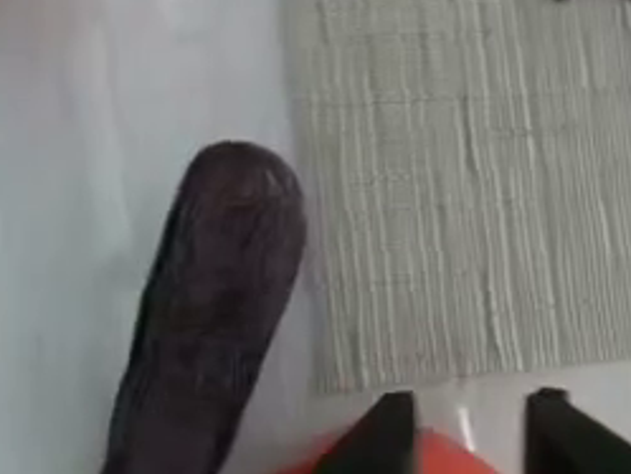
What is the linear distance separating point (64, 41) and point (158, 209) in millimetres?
58

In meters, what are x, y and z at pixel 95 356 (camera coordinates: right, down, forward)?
(-0.063, 0.035, 0.243)

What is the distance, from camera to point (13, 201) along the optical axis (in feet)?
0.82

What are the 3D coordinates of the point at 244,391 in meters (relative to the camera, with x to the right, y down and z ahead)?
(-0.017, 0.038, 0.205)

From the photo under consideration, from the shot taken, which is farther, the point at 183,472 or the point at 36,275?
the point at 36,275

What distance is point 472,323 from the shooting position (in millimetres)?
245

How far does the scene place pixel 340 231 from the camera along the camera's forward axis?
9.85 inches

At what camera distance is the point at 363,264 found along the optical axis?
24.8 cm

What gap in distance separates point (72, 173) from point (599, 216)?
16.0 cm

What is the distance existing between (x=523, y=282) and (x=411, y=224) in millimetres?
39

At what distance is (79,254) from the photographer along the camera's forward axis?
0.25 m

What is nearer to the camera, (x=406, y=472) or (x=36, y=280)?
(x=406, y=472)

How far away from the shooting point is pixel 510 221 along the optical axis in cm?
25.1

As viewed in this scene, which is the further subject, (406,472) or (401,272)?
(401,272)

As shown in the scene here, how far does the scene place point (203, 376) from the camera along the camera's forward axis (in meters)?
0.20

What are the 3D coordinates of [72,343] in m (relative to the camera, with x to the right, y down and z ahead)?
(-0.069, 0.031, 0.244)

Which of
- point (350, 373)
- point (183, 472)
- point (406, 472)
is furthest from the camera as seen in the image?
point (350, 373)

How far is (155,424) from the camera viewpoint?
200 mm

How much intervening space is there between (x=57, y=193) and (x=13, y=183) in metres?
0.01

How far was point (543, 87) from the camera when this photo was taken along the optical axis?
0.851ft

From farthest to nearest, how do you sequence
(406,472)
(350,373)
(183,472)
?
(350,373) > (183,472) > (406,472)

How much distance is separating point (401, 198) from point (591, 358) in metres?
0.08
